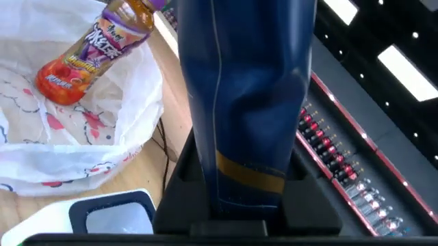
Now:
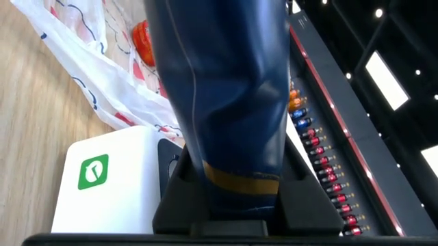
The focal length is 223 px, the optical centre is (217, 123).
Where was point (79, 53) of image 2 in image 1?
out of view
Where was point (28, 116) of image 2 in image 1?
out of view
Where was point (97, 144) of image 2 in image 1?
[22, 229]
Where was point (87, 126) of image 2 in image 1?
[15, 208]
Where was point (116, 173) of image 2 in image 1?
out of view
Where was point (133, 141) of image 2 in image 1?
[48, 218]
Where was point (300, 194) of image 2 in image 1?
on the gripper
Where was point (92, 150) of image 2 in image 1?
[20, 235]
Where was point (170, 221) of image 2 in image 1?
on the gripper
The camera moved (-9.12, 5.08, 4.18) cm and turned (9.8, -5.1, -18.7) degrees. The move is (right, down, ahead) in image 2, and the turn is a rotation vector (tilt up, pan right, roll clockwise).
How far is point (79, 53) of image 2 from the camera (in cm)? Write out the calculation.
Match in image 1: out of view, so can't triangulate
Depth by eye ≈ 16.5 cm
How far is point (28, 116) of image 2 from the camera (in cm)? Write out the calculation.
Match in image 1: out of view, so can't triangulate
Depth by eye ≈ 13.3 cm
